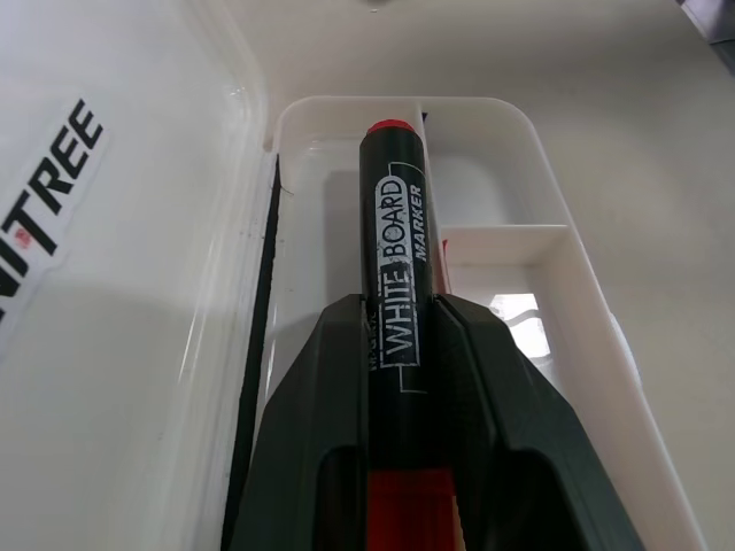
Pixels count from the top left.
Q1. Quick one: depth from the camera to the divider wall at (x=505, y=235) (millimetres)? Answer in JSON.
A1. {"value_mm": 127}

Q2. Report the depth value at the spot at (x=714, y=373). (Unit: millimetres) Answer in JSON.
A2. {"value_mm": 111}

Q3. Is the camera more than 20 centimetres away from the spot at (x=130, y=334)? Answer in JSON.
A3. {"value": false}

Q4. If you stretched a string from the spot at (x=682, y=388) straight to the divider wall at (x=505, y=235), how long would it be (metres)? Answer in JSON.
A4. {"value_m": 0.057}

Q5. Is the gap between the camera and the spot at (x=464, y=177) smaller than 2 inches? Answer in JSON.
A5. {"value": false}

